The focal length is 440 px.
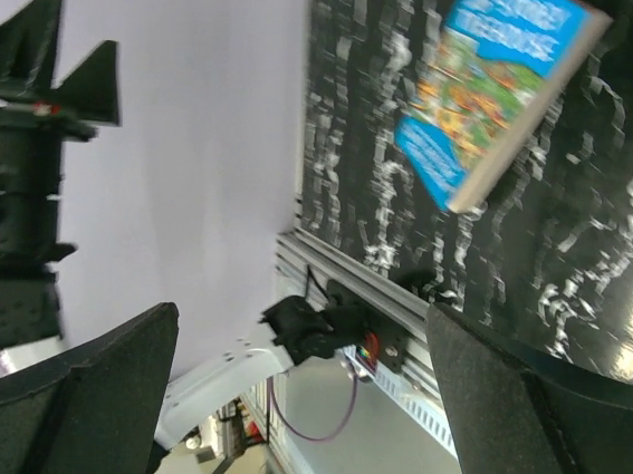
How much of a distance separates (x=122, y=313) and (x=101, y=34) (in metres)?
0.464

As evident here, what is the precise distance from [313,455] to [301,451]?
0.172 ft

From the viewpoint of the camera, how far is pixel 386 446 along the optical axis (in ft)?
2.127

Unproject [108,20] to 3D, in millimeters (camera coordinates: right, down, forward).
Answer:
(-305, -318, 641)

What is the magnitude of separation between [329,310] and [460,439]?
0.517 meters

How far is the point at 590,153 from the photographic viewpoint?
359 millimetres

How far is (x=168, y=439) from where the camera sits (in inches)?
20.26

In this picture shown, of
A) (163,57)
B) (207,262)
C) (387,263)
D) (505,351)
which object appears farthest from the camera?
(207,262)

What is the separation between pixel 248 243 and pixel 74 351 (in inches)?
30.89

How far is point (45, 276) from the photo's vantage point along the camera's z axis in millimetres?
388

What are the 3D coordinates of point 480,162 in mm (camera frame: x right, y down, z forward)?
(153, -70, 414)

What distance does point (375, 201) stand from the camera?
0.612 meters

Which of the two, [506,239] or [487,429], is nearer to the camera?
[487,429]

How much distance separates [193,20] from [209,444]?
1.358 m

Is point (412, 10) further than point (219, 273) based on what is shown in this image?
No

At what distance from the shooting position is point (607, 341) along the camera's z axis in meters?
0.361

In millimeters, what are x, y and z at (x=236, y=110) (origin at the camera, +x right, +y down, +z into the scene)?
(-143, -223, 780)

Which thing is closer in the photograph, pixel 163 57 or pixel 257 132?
pixel 163 57

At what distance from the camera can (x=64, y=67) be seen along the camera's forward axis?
62.7cm

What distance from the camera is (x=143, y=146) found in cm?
71.8

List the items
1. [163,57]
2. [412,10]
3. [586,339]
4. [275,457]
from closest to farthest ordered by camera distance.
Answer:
[586,339] → [412,10] → [163,57] → [275,457]

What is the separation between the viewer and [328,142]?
2.302ft

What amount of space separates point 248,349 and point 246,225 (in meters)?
0.351
